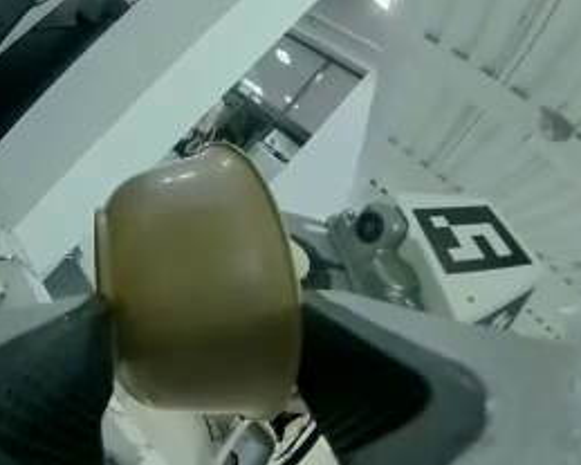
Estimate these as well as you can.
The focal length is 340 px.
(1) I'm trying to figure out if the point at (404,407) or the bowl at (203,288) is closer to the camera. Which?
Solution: Looks like the point at (404,407).
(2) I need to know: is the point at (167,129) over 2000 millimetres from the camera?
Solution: No
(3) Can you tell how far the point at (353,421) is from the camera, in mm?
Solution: Approximately 107 millimetres.
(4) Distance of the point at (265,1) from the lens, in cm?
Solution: Looks like 62.0 centimetres.
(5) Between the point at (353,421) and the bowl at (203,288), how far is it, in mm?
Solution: Roughly 63 millimetres in a straight line.
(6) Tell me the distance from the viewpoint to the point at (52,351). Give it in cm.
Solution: About 7.9 centimetres.
